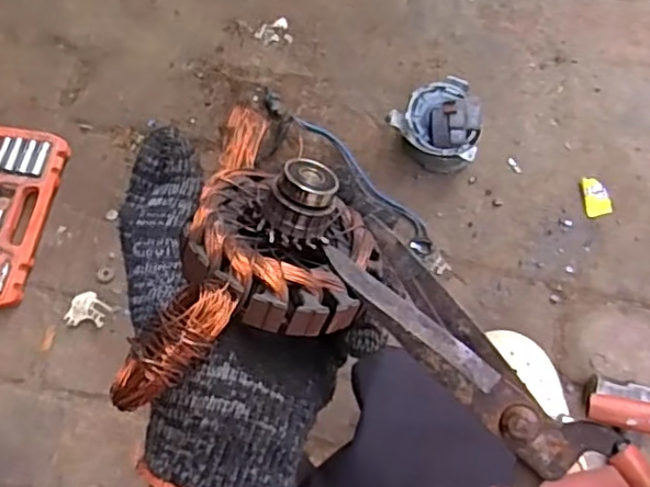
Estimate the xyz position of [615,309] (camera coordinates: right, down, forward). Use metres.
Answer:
(0.374, 0.085, 0.845)

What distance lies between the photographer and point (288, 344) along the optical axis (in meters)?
0.28

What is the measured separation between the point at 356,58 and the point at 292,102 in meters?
0.12

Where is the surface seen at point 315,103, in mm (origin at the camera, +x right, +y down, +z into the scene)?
(-12, -204, 963)

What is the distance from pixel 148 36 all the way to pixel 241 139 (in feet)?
2.60

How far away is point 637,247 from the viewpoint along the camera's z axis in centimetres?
86.4

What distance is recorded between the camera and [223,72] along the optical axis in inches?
38.75

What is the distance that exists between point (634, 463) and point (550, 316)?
2.163 feet

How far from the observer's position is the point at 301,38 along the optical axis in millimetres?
995

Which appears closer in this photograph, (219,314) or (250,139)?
(219,314)

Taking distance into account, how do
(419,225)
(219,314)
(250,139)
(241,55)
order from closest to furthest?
(219,314) → (250,139) → (419,225) → (241,55)

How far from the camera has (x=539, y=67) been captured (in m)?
0.95

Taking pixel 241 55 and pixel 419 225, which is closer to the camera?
pixel 419 225

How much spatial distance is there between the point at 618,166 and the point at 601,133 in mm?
54

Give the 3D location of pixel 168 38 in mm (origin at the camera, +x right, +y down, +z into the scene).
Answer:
(-235, -311, 1013)

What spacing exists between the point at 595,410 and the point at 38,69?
998 mm

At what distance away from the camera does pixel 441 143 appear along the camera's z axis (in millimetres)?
856

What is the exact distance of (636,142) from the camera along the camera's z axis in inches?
35.82

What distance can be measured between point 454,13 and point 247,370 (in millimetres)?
860

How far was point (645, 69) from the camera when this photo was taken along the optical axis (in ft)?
3.09

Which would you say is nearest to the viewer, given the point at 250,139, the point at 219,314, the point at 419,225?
the point at 219,314

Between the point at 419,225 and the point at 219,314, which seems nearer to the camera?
the point at 219,314

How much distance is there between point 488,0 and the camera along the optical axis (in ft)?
3.25
